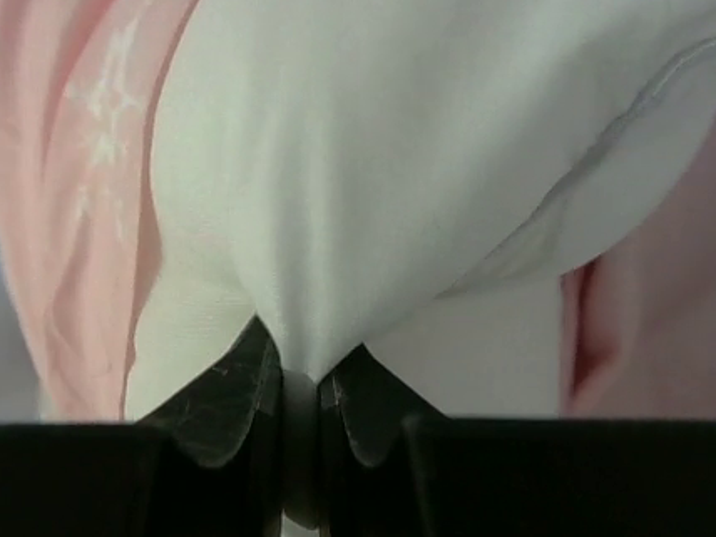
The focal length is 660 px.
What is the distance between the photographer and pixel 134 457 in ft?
0.131

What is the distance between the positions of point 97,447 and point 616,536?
28 millimetres

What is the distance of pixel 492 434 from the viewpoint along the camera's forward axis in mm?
35

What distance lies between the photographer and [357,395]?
0.092m

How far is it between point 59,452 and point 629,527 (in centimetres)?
2.7

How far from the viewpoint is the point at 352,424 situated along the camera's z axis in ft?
0.269

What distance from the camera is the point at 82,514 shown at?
3.5cm

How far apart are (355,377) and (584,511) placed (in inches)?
2.65

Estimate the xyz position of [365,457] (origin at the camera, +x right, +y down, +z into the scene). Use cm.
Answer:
(0.1, 1.8, 6.6)

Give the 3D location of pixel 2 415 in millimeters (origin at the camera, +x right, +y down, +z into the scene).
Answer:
(-496, 206, 891)

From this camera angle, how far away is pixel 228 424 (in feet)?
0.262

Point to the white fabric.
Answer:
[390,109]

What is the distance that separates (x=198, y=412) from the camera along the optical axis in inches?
3.30

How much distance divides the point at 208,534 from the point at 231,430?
2.2 centimetres

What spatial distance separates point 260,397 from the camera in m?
0.090
